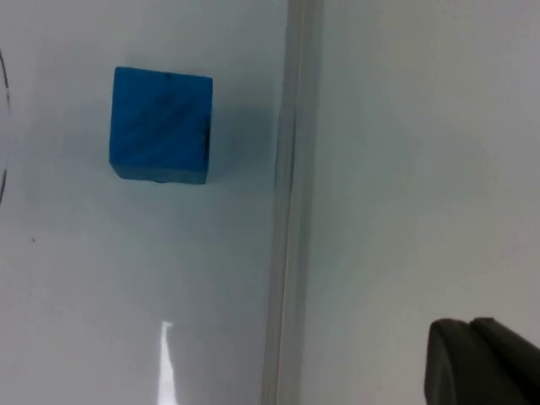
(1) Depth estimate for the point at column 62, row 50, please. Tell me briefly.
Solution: The point at column 62, row 50 sits about 316 millimeters away.
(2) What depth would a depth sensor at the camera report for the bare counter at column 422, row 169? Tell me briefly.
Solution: That's 342 millimeters.
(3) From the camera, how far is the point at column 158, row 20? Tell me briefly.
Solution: The depth is 328 millimeters.
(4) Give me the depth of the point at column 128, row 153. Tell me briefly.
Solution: It's about 263 millimeters away.
